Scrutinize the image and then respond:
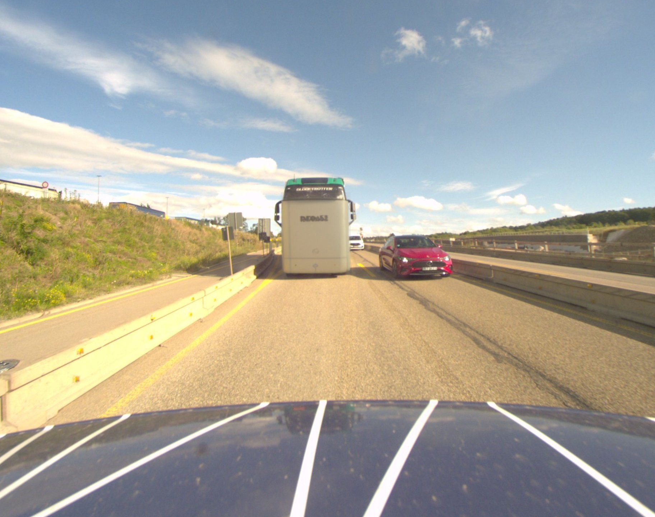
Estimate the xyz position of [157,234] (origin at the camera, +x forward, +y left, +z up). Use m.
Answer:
(25.17, 13.21, 1.92)

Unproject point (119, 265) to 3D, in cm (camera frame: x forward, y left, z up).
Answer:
(1561, 998, -29)

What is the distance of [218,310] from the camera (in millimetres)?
7291

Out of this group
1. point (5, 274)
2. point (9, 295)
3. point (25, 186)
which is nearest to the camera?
point (9, 295)

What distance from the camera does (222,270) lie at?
16900mm

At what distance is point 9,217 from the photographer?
13.5 meters

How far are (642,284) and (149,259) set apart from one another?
2193cm

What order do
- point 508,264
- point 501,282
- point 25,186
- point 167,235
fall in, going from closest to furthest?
point 501,282, point 508,264, point 167,235, point 25,186

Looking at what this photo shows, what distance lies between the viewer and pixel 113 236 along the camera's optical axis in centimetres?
1813

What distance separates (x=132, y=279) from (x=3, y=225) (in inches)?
239

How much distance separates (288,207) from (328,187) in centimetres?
176

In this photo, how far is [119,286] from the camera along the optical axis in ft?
34.6

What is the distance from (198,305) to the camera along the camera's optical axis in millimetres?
6281

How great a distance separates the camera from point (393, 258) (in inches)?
470

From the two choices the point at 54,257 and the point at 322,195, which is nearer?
the point at 322,195

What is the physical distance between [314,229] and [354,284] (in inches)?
90.0

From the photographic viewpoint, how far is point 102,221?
1928 centimetres

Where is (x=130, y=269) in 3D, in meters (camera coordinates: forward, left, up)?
(15.18, 9.20, -0.47)

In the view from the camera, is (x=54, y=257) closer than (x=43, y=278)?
No

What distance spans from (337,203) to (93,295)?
838cm

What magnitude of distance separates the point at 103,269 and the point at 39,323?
5.76 metres

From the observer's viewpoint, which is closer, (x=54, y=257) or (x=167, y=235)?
(x=54, y=257)

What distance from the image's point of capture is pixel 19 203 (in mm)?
15390
